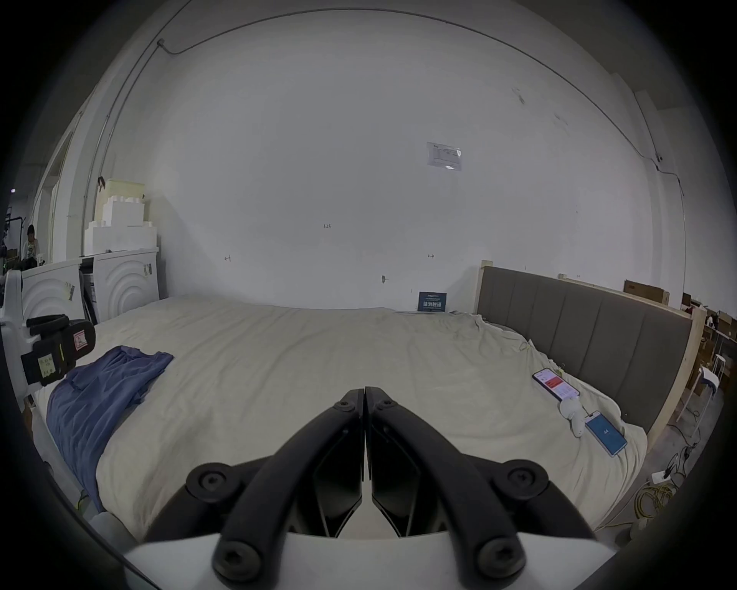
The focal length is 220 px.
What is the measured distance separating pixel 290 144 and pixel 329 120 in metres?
0.280

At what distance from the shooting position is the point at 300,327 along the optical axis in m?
0.871

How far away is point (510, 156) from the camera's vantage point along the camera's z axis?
3.616ft

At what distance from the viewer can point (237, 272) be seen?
1.199 metres

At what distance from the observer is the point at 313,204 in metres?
1.147

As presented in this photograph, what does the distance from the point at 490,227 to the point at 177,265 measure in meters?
2.162

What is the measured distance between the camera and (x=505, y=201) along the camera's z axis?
1174mm

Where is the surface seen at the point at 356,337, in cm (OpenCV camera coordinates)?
(-4.7, 15.9, 81.5)

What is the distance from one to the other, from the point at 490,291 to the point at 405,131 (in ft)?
3.466

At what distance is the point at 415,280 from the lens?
1.258 metres

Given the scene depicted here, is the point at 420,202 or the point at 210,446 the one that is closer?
the point at 210,446

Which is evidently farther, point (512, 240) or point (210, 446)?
point (512, 240)

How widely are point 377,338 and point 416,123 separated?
4.179 feet

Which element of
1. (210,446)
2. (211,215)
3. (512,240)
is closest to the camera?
(210,446)

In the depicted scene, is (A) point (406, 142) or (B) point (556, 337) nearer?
(B) point (556, 337)

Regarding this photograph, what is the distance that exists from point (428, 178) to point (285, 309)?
3.627 feet

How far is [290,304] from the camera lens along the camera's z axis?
1250 millimetres

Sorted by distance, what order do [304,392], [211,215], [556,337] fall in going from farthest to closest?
[211,215], [556,337], [304,392]

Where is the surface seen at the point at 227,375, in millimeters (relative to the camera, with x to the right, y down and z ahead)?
(-372, 209, 475)

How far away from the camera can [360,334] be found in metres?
0.843

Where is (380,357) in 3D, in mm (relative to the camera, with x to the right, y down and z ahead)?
(38, 195, 676)

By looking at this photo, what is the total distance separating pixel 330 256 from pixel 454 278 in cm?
75.0

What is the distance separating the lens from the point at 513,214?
3.911ft
